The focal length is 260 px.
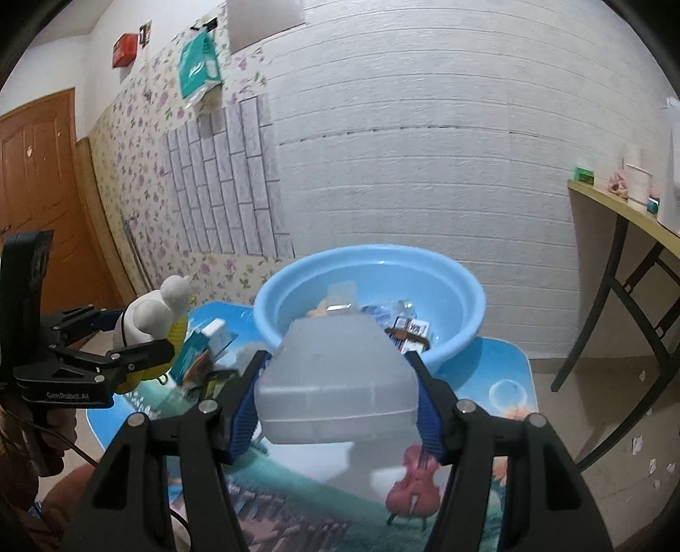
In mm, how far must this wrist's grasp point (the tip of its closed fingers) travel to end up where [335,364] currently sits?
19

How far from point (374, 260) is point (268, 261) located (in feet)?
2.173

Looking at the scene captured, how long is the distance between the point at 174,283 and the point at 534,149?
0.788m

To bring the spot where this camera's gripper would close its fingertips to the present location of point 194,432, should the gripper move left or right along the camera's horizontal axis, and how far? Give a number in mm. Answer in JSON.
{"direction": "left", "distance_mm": 43}

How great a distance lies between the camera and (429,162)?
1.980 feet

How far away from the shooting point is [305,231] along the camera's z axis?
844 millimetres

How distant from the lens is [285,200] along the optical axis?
0.811m

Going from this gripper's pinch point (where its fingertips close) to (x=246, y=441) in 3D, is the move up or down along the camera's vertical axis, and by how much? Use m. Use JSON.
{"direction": "down", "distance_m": 0.017}

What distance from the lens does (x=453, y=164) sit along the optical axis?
0.582 metres

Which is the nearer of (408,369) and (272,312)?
(408,369)

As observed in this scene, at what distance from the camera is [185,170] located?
2.880 ft

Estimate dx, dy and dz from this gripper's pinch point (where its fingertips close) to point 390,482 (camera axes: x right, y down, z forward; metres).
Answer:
(0.044, 0.129, 0.042)

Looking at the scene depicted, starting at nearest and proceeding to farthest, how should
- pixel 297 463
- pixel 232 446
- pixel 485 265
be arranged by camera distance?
pixel 232 446 → pixel 297 463 → pixel 485 265

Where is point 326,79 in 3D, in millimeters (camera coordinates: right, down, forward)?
(-31, -581, 560)

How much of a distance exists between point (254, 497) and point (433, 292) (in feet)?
1.031

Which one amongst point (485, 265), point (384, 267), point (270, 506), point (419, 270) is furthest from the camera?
point (485, 265)

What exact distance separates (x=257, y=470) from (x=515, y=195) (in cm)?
78.3

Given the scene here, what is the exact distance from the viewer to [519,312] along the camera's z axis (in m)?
0.710

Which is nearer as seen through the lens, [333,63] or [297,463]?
[297,463]

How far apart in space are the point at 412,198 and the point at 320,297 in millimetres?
459

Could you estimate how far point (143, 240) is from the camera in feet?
4.035

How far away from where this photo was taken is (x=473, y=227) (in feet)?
2.124

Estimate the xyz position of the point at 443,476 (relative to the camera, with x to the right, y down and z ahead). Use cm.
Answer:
(9.2, 16.3, 16.6)

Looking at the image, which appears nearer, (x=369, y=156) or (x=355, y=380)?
(x=355, y=380)

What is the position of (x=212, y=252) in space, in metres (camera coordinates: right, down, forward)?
(-0.549, -0.153, 1.052)

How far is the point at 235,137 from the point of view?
74.0 centimetres

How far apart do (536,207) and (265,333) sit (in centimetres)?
73.8
